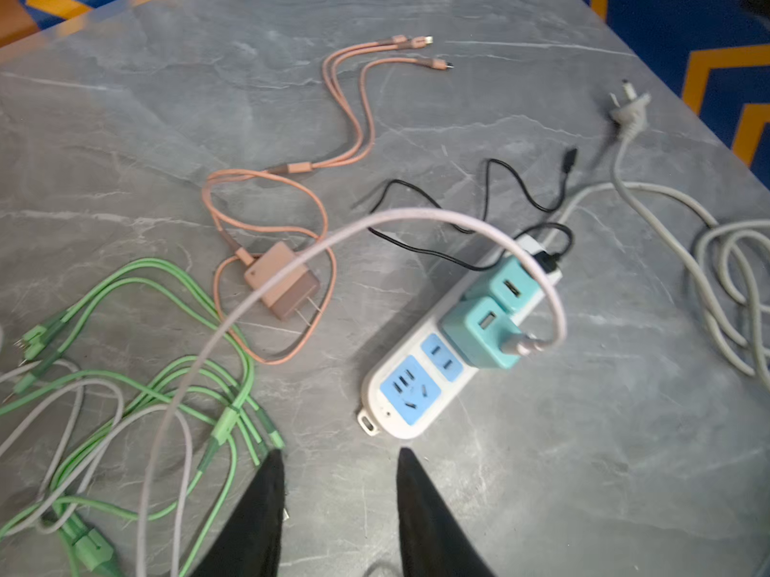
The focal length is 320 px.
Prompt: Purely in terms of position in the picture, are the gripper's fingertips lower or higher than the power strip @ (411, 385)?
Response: Lower

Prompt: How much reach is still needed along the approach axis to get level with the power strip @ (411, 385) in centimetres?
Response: About 11.5 cm

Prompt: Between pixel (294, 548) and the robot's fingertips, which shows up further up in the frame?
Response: The robot's fingertips

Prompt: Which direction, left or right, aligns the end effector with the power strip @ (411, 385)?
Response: Right

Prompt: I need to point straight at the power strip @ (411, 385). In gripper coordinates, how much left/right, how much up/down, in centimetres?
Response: Right by 5.0 cm, then down by 8.1 cm

